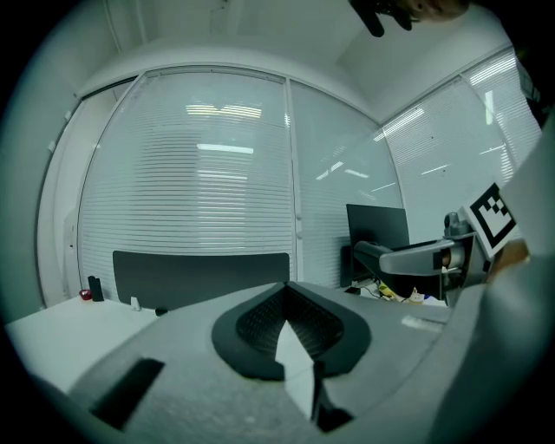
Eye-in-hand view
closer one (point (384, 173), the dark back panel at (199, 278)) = The dark back panel at (199, 278)
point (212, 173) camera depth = 21.0 inches
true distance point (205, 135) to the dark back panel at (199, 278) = 26.1 inches
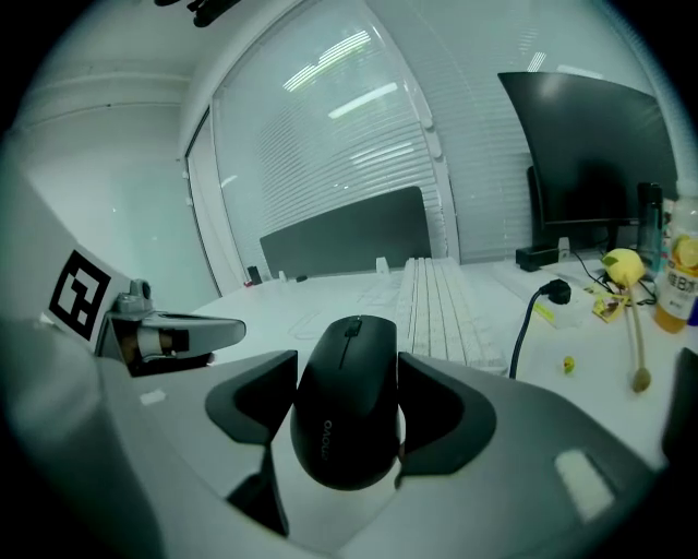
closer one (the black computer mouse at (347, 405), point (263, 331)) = The black computer mouse at (347, 405)
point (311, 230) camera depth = 24.8 inches
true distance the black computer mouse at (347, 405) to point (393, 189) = 21.3 inches
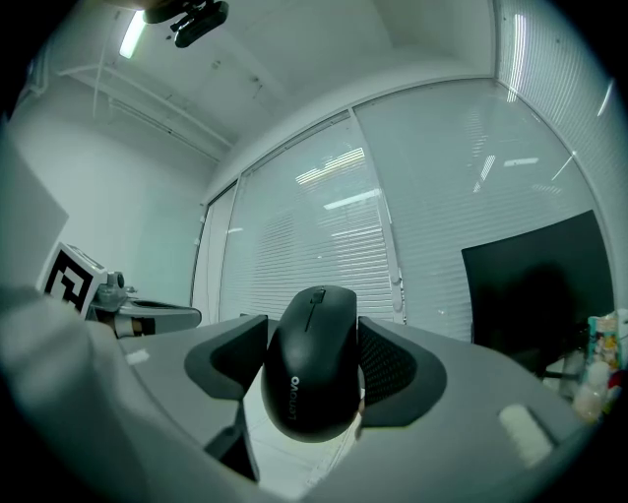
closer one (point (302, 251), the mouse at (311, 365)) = The mouse at (311, 365)
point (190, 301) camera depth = 59.9 inches
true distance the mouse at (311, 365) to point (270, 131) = 76.8 inches
